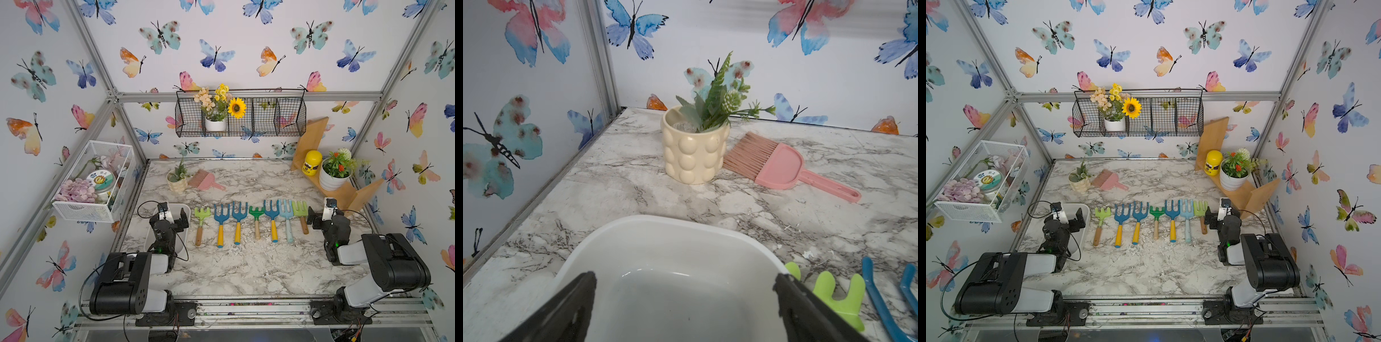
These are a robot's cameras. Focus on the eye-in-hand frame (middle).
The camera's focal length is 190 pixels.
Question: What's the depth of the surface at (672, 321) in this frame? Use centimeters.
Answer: 16.4 centimeters

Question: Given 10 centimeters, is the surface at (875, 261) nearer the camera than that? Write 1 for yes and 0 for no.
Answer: 0

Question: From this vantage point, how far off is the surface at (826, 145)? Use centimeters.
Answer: 38.2 centimeters

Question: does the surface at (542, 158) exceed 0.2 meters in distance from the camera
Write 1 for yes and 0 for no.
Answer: 1

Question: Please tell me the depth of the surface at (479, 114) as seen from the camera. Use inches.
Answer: 9.0 inches

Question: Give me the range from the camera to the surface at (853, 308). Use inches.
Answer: 6.6 inches

